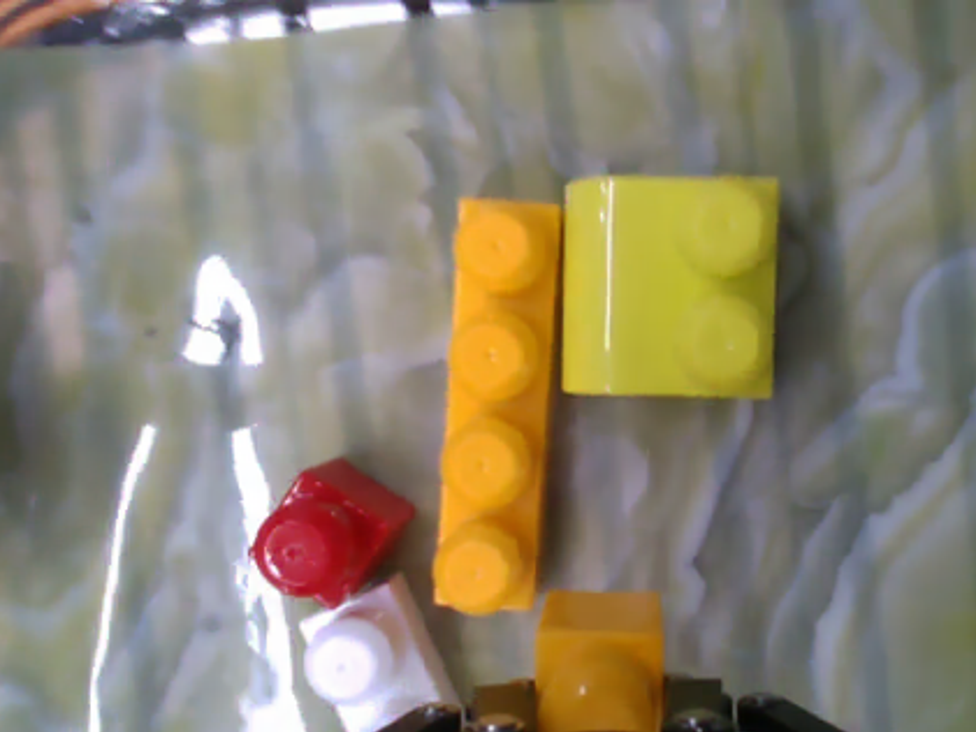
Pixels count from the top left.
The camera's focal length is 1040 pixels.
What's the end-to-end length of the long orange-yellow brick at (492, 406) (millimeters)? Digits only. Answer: 119
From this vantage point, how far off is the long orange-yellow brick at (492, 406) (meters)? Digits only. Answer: 0.312
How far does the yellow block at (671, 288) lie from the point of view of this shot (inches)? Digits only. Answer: 11.7
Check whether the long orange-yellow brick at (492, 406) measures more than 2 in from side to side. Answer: No.
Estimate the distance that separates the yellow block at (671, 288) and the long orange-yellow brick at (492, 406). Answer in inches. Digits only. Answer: 2.5
